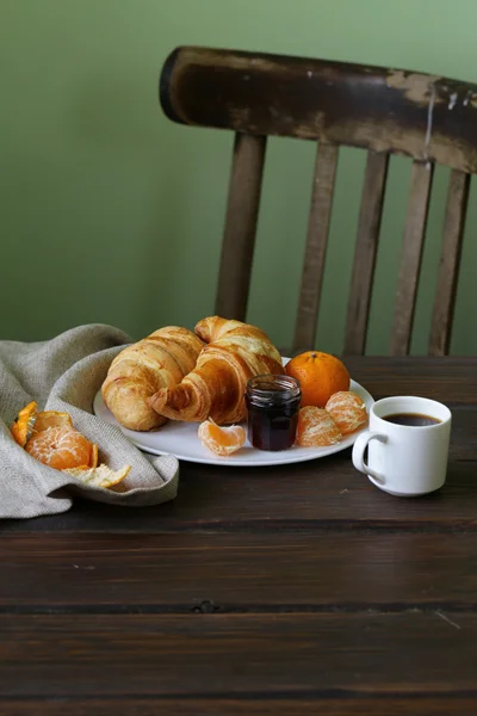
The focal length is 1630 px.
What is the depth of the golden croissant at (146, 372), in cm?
136.7
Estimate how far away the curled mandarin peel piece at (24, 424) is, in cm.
130.0
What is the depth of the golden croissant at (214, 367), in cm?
136.1
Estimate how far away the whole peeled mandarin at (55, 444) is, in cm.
128.1
